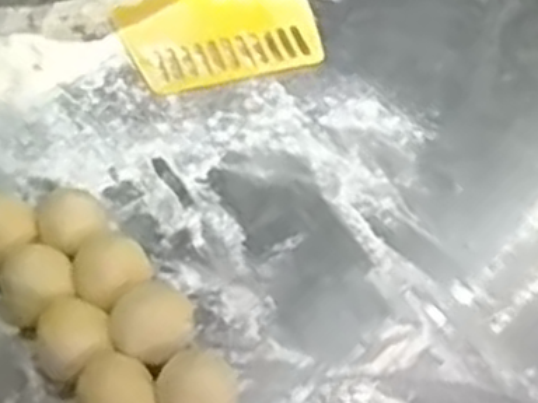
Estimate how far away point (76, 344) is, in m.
0.597
